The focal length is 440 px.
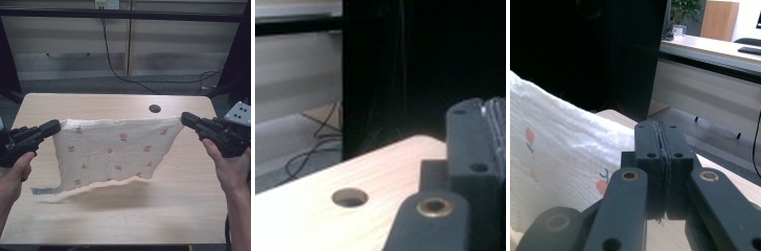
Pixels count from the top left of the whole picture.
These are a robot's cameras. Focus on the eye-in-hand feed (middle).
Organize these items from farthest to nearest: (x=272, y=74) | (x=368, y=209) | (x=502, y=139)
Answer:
(x=272, y=74) > (x=368, y=209) > (x=502, y=139)

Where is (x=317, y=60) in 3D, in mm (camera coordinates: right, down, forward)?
(-269, -289, 1999)

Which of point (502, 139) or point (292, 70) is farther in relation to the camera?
point (292, 70)

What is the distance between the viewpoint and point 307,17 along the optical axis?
4.896 feet

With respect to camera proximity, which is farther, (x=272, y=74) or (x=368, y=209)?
(x=272, y=74)

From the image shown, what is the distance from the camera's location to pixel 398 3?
1441mm

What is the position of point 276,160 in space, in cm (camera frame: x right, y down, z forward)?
(-46.5, 15.7, 212.8)

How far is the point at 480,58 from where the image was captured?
1295 mm

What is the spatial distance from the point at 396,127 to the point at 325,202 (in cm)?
102.3

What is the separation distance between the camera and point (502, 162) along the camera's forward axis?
85 millimetres

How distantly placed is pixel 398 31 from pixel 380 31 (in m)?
0.084

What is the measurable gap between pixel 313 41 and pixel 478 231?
192.9cm

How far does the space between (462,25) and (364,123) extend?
22.52 inches

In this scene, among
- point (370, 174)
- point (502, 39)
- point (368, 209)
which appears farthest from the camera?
point (502, 39)

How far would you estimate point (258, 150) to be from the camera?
2207mm

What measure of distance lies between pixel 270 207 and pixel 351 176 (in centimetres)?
13.0

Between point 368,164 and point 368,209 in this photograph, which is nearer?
point 368,209

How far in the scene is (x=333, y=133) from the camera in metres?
2.420

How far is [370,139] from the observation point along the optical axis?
1.734 m

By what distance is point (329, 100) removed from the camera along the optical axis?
2128 millimetres

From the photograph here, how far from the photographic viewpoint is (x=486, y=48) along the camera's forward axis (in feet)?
4.171

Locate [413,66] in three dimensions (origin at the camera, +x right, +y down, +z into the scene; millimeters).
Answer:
(114, -200, 1494)
